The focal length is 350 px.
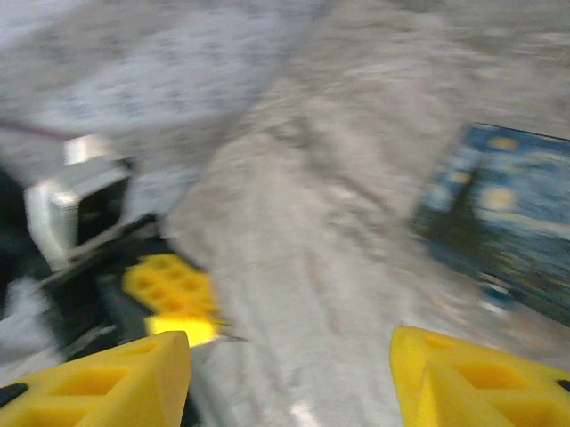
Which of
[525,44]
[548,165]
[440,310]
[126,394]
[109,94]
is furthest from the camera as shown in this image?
[109,94]

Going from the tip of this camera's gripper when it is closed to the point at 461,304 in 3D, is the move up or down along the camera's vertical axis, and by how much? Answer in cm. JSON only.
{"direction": "down", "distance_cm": 5.5}

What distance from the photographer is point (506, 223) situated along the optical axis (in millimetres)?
282

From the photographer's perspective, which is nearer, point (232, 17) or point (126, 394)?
point (126, 394)

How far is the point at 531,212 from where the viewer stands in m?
0.28

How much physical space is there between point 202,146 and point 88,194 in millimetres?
563

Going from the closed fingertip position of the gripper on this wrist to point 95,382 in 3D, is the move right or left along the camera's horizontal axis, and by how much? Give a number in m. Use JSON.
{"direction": "left", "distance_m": 0.041}

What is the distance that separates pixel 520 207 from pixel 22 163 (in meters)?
0.68

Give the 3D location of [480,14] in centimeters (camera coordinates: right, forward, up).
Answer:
(26.9, 47.6, 27.6)

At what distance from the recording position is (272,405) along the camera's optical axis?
0.41 m

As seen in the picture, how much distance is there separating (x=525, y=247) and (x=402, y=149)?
22.0 centimetres

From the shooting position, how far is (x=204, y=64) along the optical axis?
0.66 metres

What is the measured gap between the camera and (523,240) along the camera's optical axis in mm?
270

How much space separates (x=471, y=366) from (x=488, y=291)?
1.017 ft

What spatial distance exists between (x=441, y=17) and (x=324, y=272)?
0.42 metres

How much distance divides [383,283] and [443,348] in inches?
12.97

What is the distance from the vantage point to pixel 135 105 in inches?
24.30

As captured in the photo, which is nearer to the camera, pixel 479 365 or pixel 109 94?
pixel 479 365

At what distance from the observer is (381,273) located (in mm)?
401

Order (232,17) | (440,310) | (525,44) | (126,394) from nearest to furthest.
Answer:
(126,394), (440,310), (525,44), (232,17)

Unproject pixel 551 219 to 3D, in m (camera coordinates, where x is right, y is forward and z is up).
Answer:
(0.205, 0.265, -0.004)

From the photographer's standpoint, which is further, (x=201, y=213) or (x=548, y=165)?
(x=201, y=213)

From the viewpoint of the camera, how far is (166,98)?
0.64 metres

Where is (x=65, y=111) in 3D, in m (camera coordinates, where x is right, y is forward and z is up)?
(-0.357, 0.558, 0.166)

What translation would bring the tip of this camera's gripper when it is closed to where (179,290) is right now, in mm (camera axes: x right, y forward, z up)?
(-69, 126, -13)

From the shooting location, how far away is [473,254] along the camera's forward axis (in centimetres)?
28.6

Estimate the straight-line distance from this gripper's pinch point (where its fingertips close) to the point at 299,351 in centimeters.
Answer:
34.7
